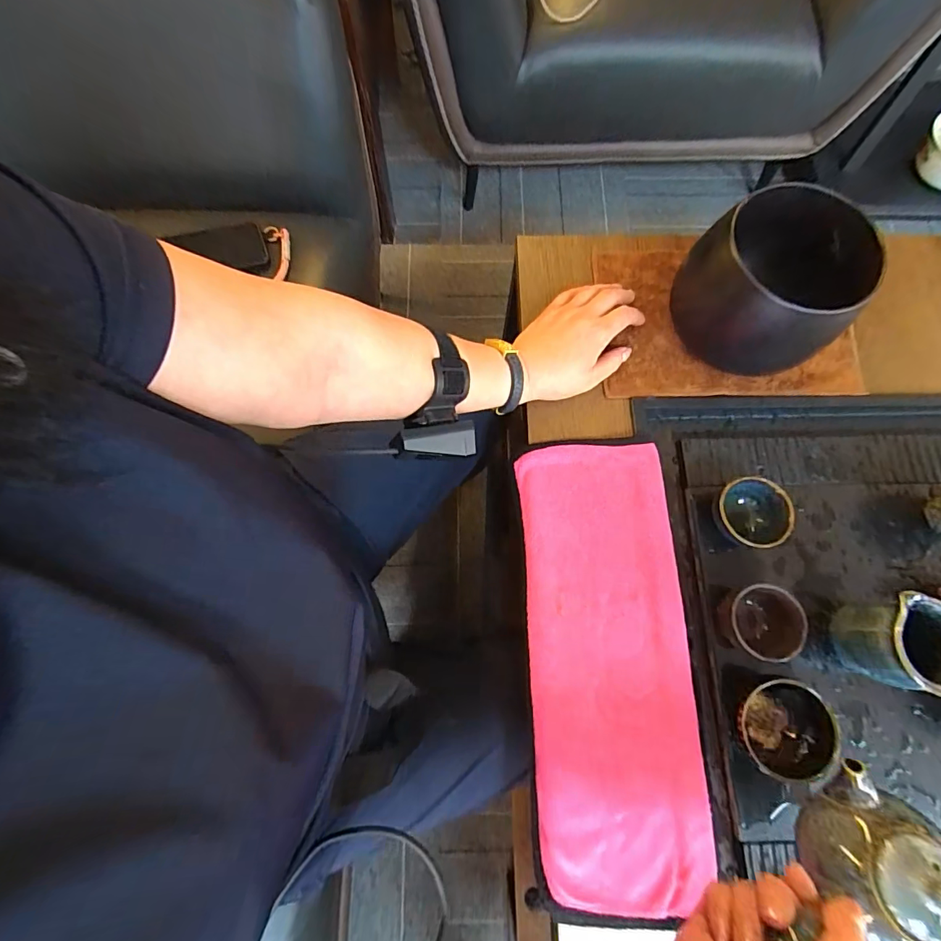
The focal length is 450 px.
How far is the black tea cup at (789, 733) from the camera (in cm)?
35.8
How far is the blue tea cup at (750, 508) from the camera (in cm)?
40.8
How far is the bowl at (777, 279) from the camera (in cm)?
41.4
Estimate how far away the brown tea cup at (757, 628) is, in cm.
38.7
